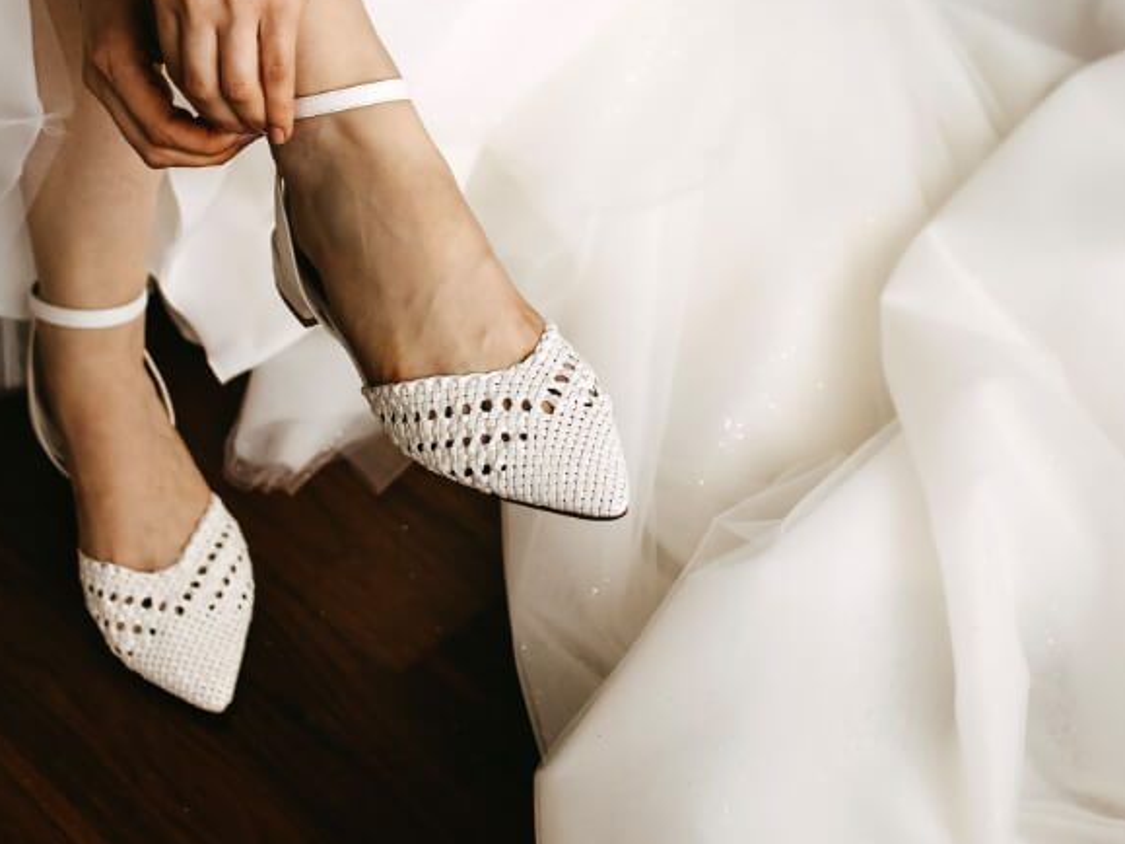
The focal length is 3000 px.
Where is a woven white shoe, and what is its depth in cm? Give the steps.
Position in the image: (477, 409)
Edge pixels: (272, 172), (599, 514)
Span in the image = √((599 − 272)² + (514 − 172)²) = 473 px
Actual span ≈ 21.0 cm
Distance = focal length × actual span ÷ span in the image = 3000 × 21.0 ÷ 473 = 133.2 cm
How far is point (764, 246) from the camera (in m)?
1.53
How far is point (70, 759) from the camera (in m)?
1.50
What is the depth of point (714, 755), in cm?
136.6
